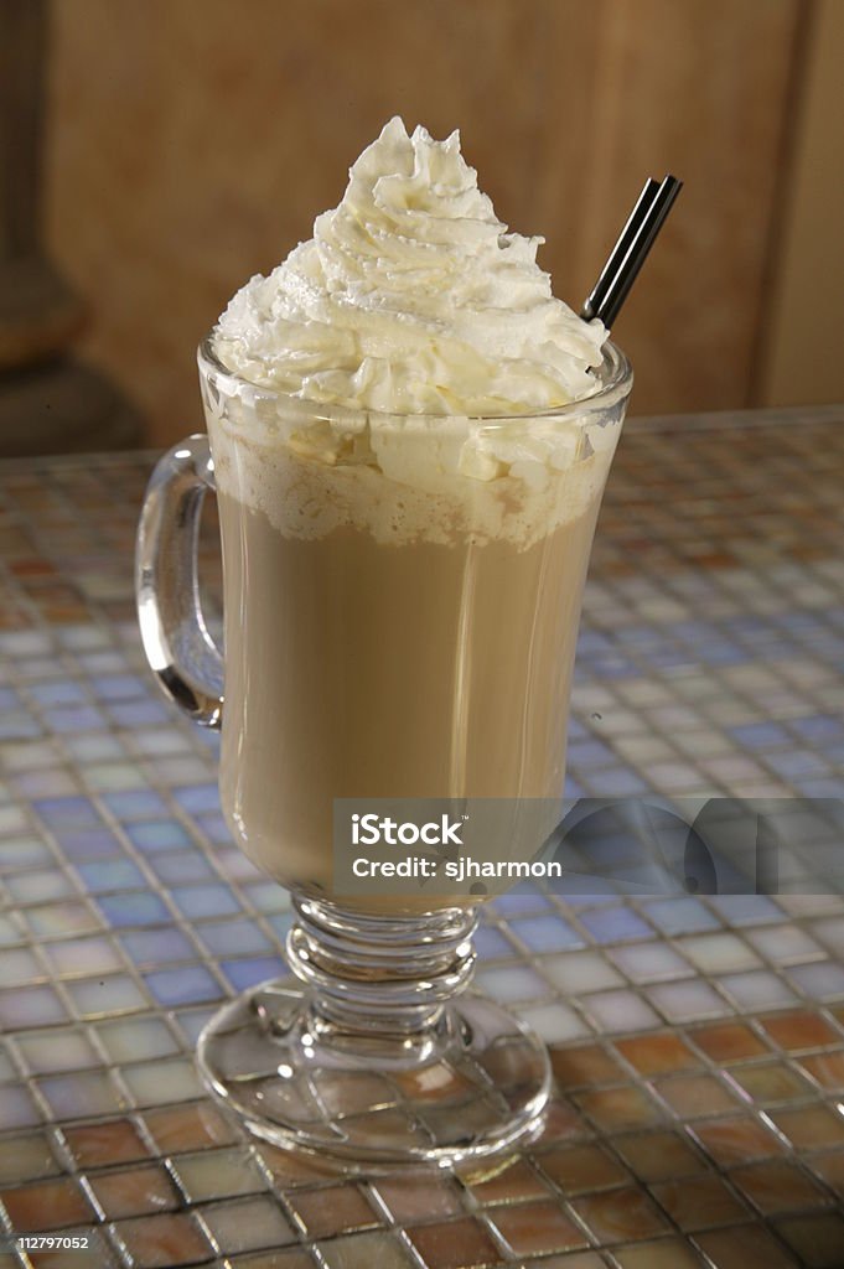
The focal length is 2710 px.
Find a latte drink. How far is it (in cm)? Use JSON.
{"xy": [398, 507], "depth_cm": 47.4}
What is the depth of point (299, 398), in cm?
47.1
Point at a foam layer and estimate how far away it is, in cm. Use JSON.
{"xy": [409, 472], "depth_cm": 46.9}
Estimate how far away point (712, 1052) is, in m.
0.539
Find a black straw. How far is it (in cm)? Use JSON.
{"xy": [631, 250], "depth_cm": 50.9}
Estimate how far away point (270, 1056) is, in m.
0.540
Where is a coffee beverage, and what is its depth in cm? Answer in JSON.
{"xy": [392, 633], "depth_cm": 48.9}
